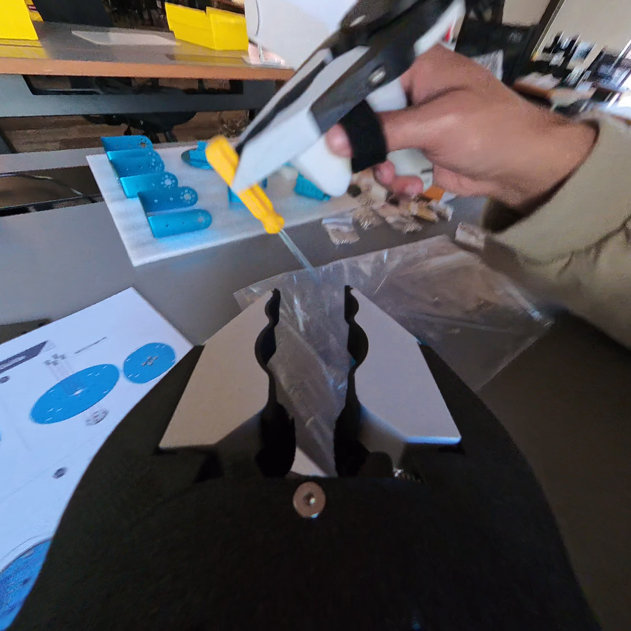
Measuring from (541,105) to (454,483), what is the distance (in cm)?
289.0

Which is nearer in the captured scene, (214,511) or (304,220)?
(214,511)

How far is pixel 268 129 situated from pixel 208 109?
3.781ft

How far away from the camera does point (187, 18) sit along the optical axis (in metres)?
1.078

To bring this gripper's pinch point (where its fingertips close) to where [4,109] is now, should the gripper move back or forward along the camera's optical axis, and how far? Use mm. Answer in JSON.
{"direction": "forward", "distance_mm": 594}

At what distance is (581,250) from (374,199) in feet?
0.910

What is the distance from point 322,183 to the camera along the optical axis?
0.176m

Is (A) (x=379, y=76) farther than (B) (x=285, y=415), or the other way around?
(B) (x=285, y=415)

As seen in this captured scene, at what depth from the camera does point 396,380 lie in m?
0.080

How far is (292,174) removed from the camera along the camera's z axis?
0.425 m

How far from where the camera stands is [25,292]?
9.10 inches

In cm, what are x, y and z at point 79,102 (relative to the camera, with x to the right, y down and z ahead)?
(-72.9, -65.8, 81.6)

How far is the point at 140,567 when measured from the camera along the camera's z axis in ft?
0.137

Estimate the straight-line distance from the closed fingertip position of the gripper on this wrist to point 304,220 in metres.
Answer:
0.234

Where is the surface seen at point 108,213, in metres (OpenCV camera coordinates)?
(-0.248, -0.123, 0.318)

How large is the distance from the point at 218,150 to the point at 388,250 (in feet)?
0.773

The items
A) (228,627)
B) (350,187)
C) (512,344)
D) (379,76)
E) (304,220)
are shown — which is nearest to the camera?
(228,627)

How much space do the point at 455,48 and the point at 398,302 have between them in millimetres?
2352

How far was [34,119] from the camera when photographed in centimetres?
227.4

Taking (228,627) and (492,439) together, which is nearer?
(228,627)

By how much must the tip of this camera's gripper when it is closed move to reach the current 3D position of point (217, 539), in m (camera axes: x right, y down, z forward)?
(-0.017, 0.052, -0.108)

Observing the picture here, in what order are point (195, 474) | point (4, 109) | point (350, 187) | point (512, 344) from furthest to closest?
point (4, 109), point (350, 187), point (512, 344), point (195, 474)

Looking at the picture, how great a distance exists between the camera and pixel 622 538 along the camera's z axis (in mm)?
169

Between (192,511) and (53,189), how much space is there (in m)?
0.468

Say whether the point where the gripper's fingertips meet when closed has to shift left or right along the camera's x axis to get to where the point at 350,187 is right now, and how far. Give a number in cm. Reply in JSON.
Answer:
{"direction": "right", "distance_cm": 5.6}

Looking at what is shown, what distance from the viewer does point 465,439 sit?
64 mm

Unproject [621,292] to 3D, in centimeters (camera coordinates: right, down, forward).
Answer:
(23.9, -1.8, 20.7)
